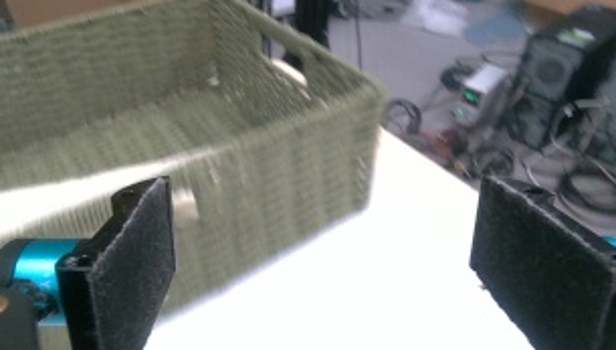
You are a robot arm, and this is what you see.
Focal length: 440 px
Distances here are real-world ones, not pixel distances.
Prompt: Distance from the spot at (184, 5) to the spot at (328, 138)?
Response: 10.0 inches.

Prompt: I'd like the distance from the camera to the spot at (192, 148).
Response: 17.4 inches.

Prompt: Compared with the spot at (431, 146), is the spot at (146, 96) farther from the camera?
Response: No.

